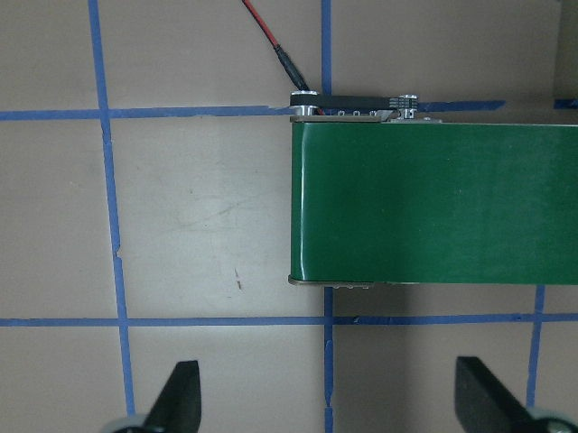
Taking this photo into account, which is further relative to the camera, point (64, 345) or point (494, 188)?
point (64, 345)

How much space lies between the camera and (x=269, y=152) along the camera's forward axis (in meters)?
0.453

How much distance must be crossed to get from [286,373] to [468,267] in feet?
0.802

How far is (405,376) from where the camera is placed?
1.627 feet

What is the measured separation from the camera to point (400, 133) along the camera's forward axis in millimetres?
377

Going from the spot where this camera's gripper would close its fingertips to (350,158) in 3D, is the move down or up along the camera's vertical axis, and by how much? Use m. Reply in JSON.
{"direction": "up", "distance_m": 0.112}

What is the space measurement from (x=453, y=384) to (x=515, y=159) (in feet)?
0.910

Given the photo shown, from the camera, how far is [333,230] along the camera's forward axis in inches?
15.43

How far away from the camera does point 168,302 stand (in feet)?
1.596

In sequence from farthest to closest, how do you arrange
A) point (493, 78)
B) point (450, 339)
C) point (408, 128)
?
point (450, 339)
point (493, 78)
point (408, 128)

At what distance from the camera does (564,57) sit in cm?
42.9

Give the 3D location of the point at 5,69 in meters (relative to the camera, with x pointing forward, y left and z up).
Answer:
(0.444, 0.304, 0.159)

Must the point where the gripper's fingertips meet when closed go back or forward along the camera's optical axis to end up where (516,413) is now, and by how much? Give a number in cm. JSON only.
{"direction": "back", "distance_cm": 5.0}

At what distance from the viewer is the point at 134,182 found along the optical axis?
0.462m

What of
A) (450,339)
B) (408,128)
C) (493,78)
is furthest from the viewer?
(450,339)

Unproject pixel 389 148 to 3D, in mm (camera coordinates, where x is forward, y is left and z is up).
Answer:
(379, -89, 63)

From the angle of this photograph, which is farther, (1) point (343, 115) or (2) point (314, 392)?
(2) point (314, 392)

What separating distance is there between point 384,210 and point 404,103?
104 millimetres

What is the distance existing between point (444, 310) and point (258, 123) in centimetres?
29.8

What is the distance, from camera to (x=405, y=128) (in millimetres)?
375

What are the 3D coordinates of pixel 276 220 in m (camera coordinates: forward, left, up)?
(0.466, 0.016, -0.003)

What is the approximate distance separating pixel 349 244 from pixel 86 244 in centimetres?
29.9

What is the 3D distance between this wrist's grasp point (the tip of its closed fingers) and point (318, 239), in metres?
0.237

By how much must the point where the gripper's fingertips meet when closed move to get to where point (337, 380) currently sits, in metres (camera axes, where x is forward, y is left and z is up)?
(0.338, -0.042, -0.136)

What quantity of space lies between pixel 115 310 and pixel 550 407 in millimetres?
529

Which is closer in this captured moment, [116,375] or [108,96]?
[108,96]

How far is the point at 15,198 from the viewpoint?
0.468 m
